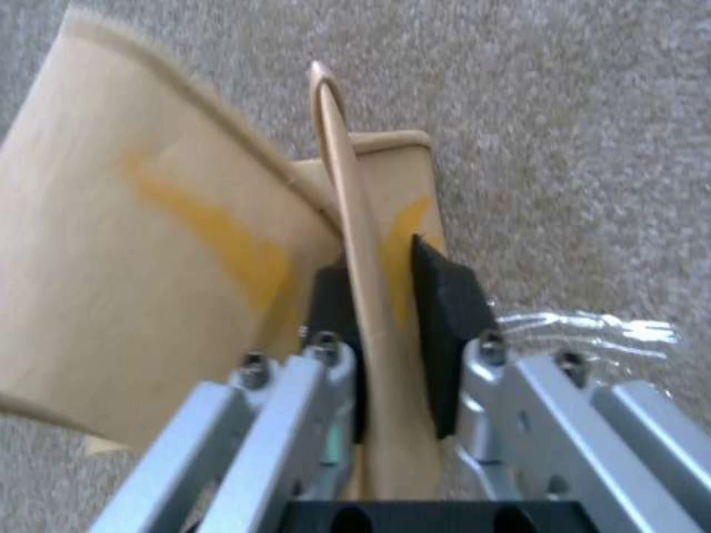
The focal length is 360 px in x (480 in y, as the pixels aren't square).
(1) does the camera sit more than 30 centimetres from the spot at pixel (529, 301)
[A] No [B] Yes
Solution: A
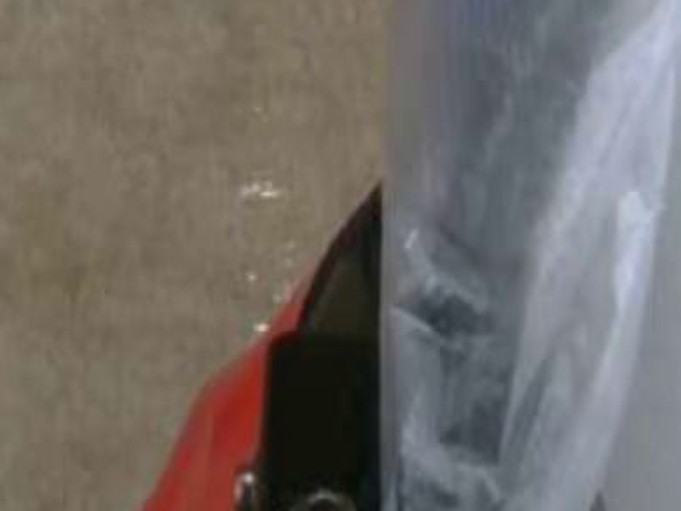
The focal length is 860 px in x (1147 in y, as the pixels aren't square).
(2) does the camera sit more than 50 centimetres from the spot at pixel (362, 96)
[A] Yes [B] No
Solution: A
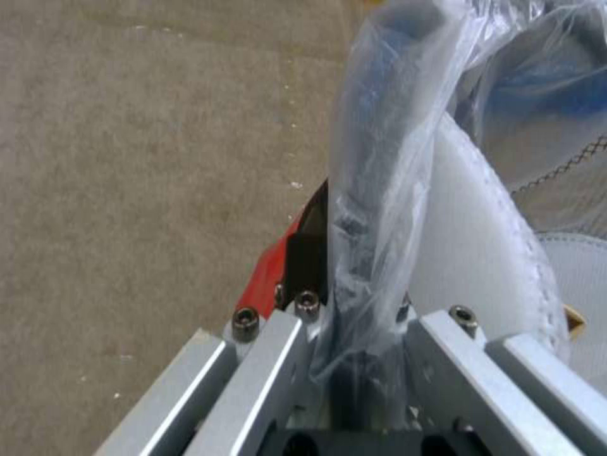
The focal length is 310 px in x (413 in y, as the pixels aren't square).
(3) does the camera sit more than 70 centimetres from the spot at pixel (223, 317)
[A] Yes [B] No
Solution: B
